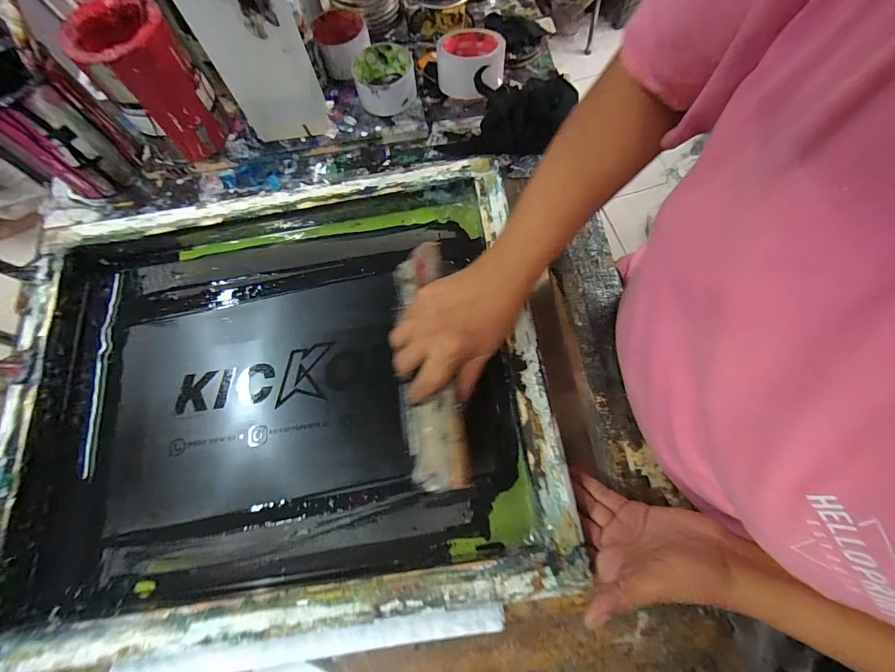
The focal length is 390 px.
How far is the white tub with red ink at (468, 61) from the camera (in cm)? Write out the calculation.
Opposite edges: (471, 28), (471, 100)
True span ≈ 10.0 cm
Span in the image = 100 − 28 = 72 px
Distance = focal length × true span ÷ span in the image = 390 × 10.0 ÷ 72 = 54.2 cm
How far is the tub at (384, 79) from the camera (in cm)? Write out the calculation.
Opposite edges: (383, 42), (383, 117)
True span ≈ 10.6 cm
Span in the image = 117 − 42 = 75 px
Distance = focal length × true span ÷ span in the image = 390 × 10.6 ÷ 75 = 55.1 cm
